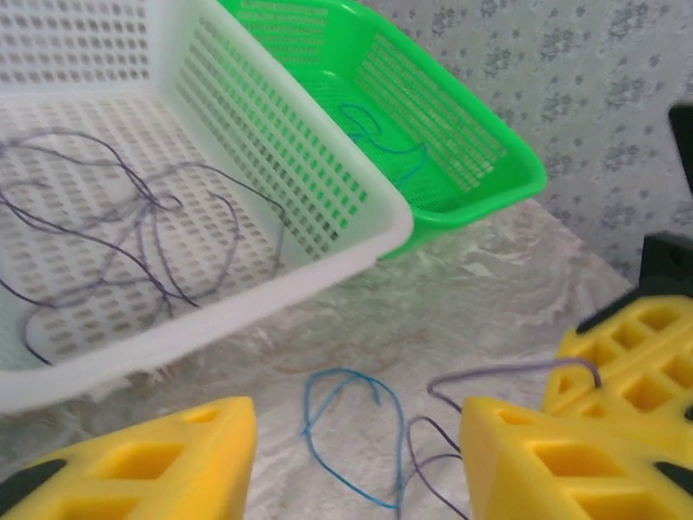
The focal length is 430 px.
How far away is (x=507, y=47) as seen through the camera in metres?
0.637

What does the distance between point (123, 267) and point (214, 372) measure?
99 millimetres

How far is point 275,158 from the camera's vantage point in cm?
36.2

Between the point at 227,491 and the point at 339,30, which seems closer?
the point at 227,491

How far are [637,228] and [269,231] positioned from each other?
1.789ft

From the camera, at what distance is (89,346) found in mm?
256

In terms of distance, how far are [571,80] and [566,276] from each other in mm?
289

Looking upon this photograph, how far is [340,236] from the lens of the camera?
332mm

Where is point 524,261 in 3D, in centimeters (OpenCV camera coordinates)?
(20.8, 0.1, 51.0)

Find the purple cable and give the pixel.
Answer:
[509, 371]

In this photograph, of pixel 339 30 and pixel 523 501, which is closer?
pixel 523 501

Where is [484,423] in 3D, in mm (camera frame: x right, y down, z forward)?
(25, 30, 78)

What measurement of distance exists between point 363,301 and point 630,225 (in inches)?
18.78

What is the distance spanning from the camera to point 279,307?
210 mm

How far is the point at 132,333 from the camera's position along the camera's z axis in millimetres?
271

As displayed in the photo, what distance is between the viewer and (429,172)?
1.771 feet

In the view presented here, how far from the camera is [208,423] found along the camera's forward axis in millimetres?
77

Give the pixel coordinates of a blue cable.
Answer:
[357,433]

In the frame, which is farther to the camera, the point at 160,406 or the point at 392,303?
the point at 392,303
